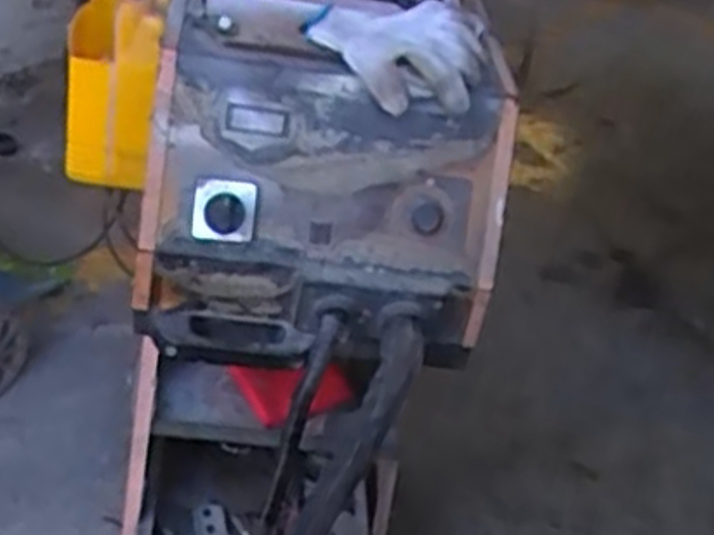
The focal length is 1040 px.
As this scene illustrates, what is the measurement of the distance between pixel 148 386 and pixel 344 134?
0.487 m

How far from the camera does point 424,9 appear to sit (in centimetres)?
108.6

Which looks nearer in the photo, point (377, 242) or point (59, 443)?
point (377, 242)

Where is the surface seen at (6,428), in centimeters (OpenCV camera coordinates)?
(-57.9, 26.5, 170.0)

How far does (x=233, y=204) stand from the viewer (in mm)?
1052

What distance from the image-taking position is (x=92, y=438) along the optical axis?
1705 millimetres

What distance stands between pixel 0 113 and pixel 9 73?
20.3 cm

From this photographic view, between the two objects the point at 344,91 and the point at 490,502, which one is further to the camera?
the point at 490,502

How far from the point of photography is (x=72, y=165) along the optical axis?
47.89 inches

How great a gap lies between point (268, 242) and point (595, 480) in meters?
1.036

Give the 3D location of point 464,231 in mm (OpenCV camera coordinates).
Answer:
(111, -37, 1073)

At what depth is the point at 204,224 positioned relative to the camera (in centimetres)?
104.1

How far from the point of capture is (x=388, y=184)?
1062 mm

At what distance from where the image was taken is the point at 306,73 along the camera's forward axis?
3.393 feet

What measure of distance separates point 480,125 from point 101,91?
16.40 inches

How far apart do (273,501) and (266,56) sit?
1.566 feet

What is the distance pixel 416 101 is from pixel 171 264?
29.9 centimetres

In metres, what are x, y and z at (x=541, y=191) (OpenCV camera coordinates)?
(0.481, -0.198, 2.737)

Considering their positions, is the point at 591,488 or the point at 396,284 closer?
the point at 396,284

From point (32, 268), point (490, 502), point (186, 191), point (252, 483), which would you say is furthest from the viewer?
point (32, 268)

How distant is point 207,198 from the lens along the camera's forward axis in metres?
1.038

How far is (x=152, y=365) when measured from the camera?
1.331 metres

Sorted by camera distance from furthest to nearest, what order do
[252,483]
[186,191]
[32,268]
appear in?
[32,268] → [252,483] → [186,191]
